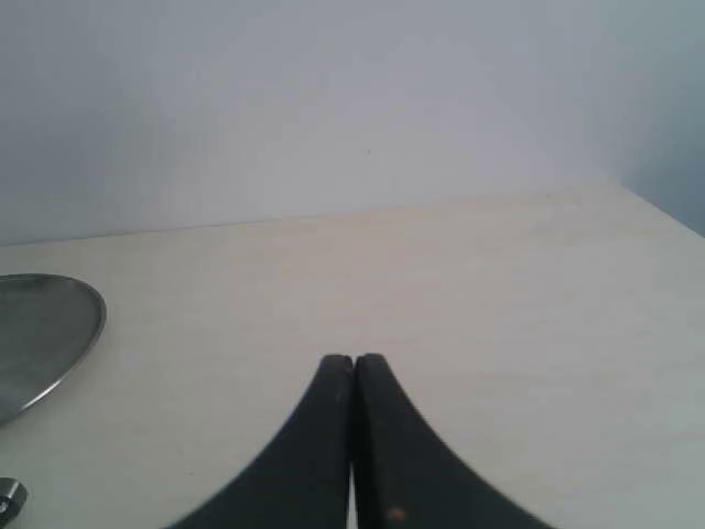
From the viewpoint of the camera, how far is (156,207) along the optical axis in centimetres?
66.6

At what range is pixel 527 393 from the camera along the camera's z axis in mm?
394

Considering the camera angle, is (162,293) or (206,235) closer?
(162,293)

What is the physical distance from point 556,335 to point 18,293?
0.52m

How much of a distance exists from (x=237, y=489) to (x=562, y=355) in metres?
0.41

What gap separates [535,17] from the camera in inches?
23.33

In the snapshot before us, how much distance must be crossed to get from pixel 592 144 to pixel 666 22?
0.15 meters

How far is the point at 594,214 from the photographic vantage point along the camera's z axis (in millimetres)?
653

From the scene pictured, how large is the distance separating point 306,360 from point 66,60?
1.324 ft

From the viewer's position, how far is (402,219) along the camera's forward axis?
0.67m

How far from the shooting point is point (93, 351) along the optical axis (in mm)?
470

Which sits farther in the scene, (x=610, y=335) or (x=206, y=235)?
(x=206, y=235)

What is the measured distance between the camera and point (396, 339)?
0.46 metres

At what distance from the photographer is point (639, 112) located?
0.67 m

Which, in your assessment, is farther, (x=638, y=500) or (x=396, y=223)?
(x=396, y=223)

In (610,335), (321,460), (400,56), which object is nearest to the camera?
(321,460)

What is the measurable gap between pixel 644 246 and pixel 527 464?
34.0 cm

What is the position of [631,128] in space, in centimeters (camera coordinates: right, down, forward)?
(34.7, -14.2, 67.6)

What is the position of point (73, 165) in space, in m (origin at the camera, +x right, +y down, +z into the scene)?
(-0.317, -0.089, 0.627)

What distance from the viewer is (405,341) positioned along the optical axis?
0.46 m

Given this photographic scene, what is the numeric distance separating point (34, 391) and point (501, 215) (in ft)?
1.68

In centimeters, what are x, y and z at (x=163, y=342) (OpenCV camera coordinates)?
(-16.2, 8.5, 47.5)

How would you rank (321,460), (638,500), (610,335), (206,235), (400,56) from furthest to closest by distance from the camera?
(206,235), (400,56), (610,335), (638,500), (321,460)
